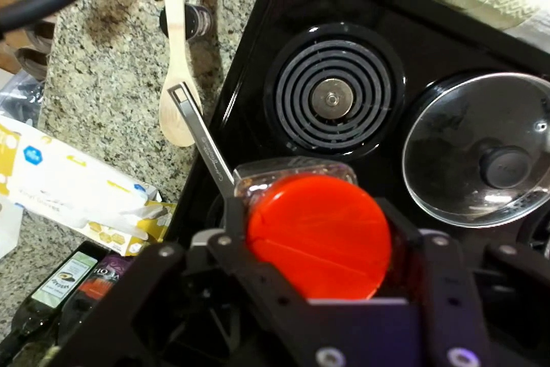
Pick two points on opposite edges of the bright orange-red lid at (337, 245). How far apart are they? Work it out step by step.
Real size ≈ 5.4 cm
Endpoints: (268, 189), (381, 282)
Apparent size = √((381 − 268)² + (282 − 189)²) = 146 px
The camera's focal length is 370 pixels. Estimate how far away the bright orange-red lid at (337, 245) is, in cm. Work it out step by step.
Depth = focal length × real size ÷ apparent size = 370 × 5.4 ÷ 146 = 13.7 cm
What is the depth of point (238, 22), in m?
0.537
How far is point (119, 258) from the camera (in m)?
0.660
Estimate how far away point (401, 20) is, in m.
0.459
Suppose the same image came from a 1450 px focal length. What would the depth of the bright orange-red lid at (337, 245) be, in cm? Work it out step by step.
Depth = focal length × real size ÷ apparent size = 1450 × 5.4 ÷ 146 = 53.6 cm
